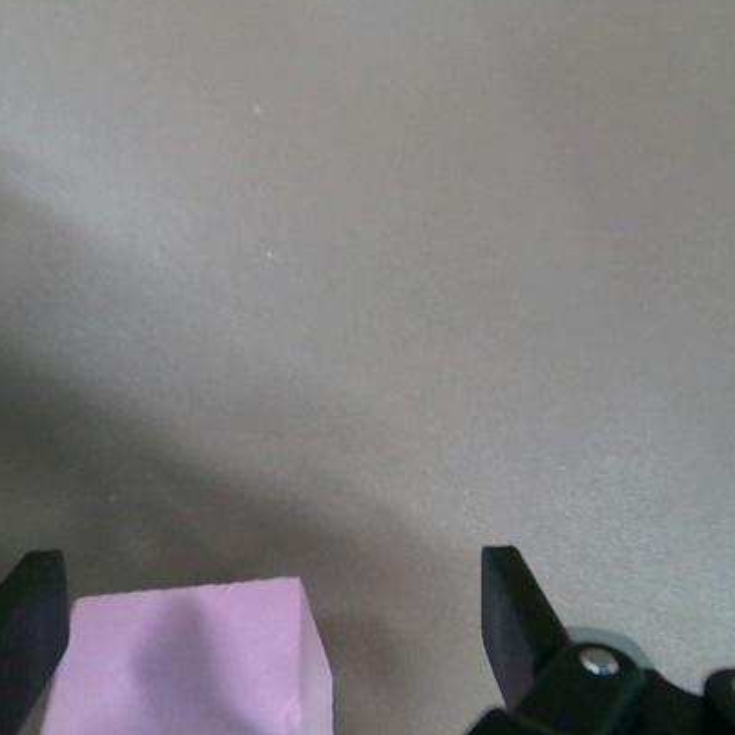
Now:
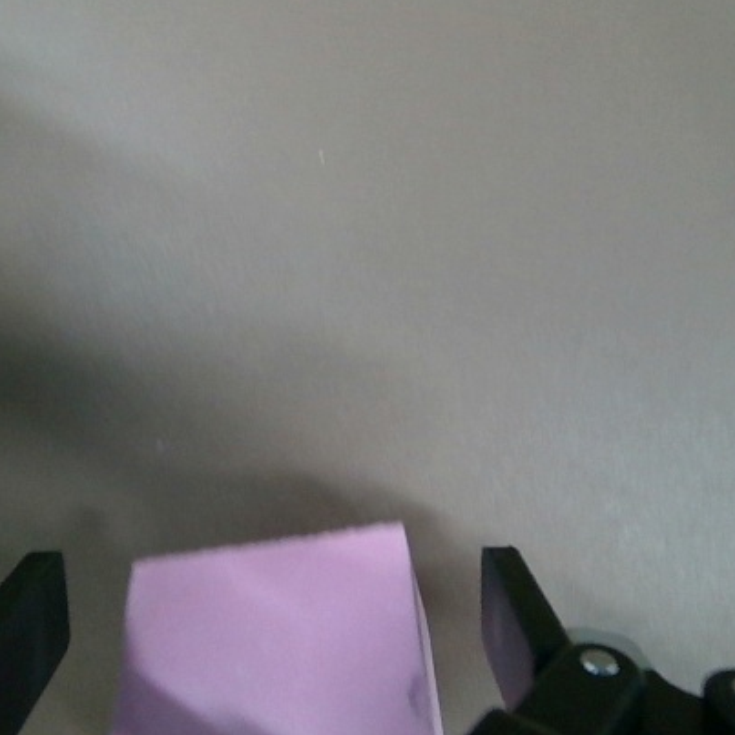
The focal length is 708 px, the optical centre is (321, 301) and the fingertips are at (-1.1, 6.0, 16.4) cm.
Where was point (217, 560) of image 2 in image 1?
[148, 598]
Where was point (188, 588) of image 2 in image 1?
[121, 621]
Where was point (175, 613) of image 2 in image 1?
[108, 643]
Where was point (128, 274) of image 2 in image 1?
[99, 344]
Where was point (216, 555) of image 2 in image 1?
[145, 595]
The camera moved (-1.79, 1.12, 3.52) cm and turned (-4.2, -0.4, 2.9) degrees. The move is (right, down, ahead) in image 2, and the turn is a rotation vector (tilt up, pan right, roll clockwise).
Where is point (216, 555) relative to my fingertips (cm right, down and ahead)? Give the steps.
Same point in image 1: (145, 595)
Lens distortion: small
With the camera's turn undone = (145, 595) rotated by (4.2, 0.4, -2.9) degrees = (168, 544)
Disparity in x = 168 - 216 = -48 px
Pixels from centre = 168 - 321 = -153 px
Depth = (focal length × move right - pixels from centre × move ahead) / disparity = (708 × (-1.79) - (-153) × 3.52) / (-48) = (-1267.32 - (-538.56)) / (-48) = -728.76 / (-48) = 15.2 cm
Right of the camera = (x - centre x) × depth / focal length = (216 - 321) × 15.2 / 708 = -2.3 cm
Down from the camera = (y - centre y) × depth / focal length = (555 - 301) × 15.2 / 708 = 5.5 cm
Offset = (right, down, depth) - fingertips = (-2.3, 5.5, 15.2) - (-1.1, 6.0, 16.4) = (-1.2, -0.5, -1.2) cm
Between the fingers? yes
